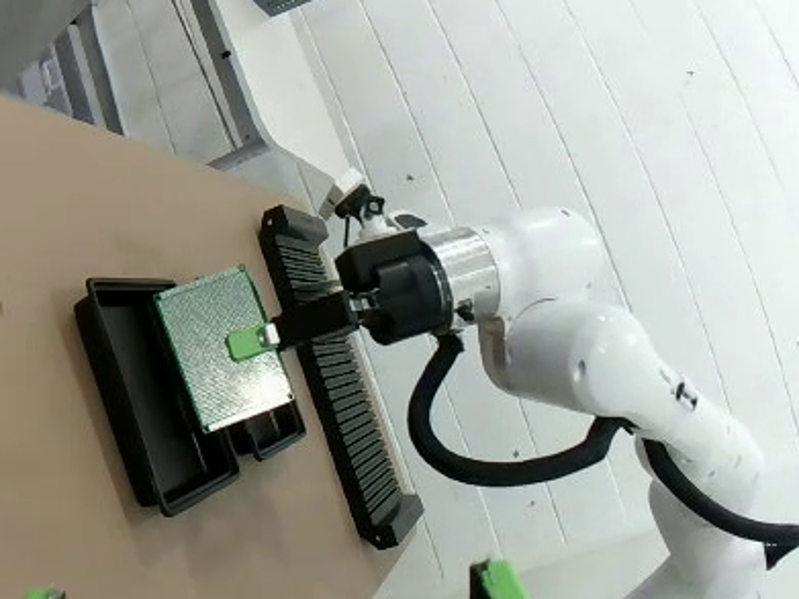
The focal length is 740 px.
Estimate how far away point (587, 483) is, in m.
1.982
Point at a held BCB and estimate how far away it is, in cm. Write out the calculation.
Position in the image: (215, 354)
Opposite edges: (199, 278), (247, 417)
Apparent size = sqrt((247 - 199)**2 + (417 - 278)**2) = 147 px
Actual size ~ 11.8 cm
Depth = focal length * actual size / apparent size = 740 * 11.8 / 147 = 59.4 cm
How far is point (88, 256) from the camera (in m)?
0.600
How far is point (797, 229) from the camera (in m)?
1.721
